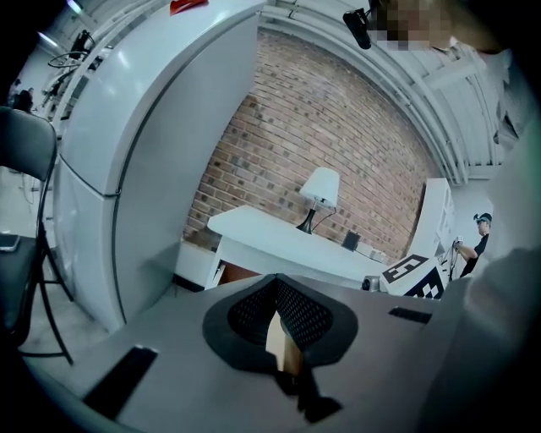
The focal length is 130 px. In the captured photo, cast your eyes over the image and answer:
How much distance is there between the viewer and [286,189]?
79.5 cm

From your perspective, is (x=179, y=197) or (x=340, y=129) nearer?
(x=179, y=197)

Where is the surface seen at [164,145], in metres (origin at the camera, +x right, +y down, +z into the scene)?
(-0.319, -0.203, 0.293)

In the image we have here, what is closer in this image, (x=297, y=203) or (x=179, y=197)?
(x=179, y=197)

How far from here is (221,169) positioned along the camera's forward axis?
2.400 ft

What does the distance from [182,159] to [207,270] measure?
68.3 centimetres

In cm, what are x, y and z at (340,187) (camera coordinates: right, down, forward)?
(49.7, -18.6, 83.8)

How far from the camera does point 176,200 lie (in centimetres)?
49.4

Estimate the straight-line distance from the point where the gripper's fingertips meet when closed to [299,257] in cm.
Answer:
12.1

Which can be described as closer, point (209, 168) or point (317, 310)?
point (317, 310)

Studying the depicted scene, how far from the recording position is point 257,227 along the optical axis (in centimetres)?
32.0

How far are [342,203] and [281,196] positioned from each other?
0.46 metres

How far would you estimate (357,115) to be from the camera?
785 millimetres

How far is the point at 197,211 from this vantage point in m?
0.74

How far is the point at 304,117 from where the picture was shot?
74.7 cm

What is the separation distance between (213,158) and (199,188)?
0.20 metres

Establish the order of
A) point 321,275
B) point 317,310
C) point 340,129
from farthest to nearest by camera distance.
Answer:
point 340,129
point 321,275
point 317,310

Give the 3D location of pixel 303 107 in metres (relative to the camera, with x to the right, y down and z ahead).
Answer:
(0.228, -0.742, 0.735)

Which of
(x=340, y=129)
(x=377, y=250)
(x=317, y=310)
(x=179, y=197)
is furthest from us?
(x=377, y=250)

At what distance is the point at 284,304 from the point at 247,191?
0.73 metres

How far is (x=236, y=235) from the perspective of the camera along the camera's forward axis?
20.1cm

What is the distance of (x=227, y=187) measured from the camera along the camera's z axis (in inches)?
29.57

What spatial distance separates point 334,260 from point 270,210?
0.54 m

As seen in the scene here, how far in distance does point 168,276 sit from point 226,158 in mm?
833

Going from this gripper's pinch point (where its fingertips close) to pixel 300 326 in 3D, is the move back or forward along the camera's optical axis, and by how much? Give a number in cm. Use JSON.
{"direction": "back", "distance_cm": 4.1}

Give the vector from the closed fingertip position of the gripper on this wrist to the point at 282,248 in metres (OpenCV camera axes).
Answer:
(0.015, 0.012, 0.125)

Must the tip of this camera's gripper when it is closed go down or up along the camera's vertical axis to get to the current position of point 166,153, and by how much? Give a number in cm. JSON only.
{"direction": "up", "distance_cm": 24.4}
